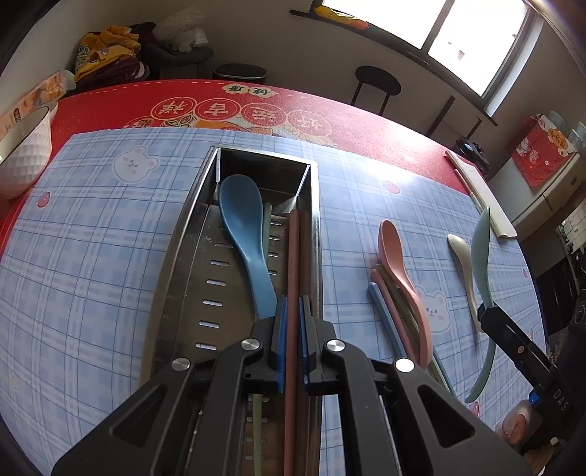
What distance separates the metal tray at (183, 264) from the camera? Report lengths in millimetres. Return JSON. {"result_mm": 139}
Is the checked mat at (110, 220) nearer than 300 millimetres to the camera or not? Return JSON. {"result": true}
What's the distance between the metal tray at (183, 264) and the surface at (380, 76)? Report lengths in millimetres. Return JSON. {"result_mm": 1184}
